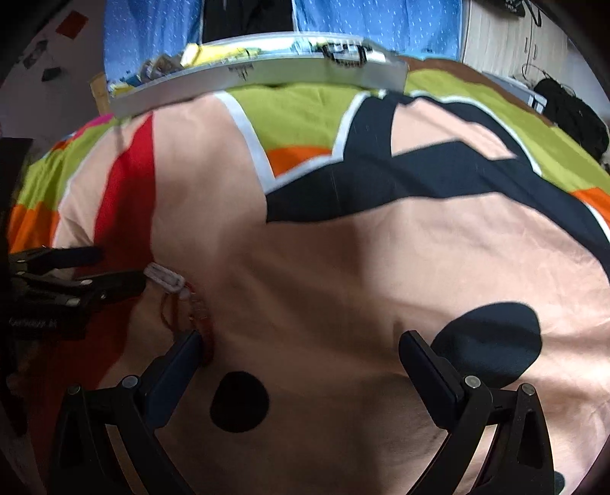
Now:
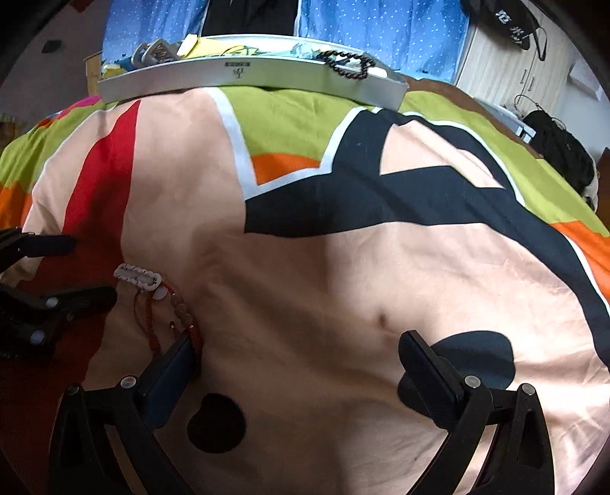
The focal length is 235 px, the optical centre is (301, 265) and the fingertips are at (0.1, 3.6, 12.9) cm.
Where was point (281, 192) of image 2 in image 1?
[297, 182]
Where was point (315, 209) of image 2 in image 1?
[332, 194]
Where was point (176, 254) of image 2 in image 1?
[203, 250]
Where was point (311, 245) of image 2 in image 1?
[330, 228]
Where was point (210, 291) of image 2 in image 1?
[234, 282]
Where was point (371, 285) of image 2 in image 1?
[390, 261]
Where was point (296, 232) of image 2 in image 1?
[315, 218]
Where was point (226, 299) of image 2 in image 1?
[249, 287]
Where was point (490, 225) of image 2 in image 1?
[506, 194]
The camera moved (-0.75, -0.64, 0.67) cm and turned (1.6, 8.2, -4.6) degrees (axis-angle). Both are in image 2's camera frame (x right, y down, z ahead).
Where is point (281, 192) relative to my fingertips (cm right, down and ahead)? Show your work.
Match in image 1: (297, 182)
Lens distortion: too large to triangulate
Depth ≈ 15.5 cm
Right of the camera ≈ -1.4 cm
Down from the camera ≈ -5.0 cm
From the fingertips = (right, down, depth) - fingertips = (-1.4, -5.0, 15.5) - (0.1, 3.6, 12.9) = (-1.5, -8.6, 2.6) cm
Between the fingers? no
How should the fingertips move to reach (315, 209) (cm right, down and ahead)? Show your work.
Match in image 1: (332, 194)
Lens distortion: too large to triangulate
Depth ≈ 15.1 cm
Right of the camera = (x - centre x) * depth / focal length = (315 - 301) * 15.1 / 235 = 0.9 cm
Down from the camera = (y - centre y) * depth / focal length = (209 - 265) * 15.1 / 235 = -3.6 cm
From the fingertips = (right, down, depth) - fingertips = (0.9, -3.6, 15.1) - (0.1, 3.6, 12.9) = (0.8, -7.2, 2.2) cm
Between the fingers? no
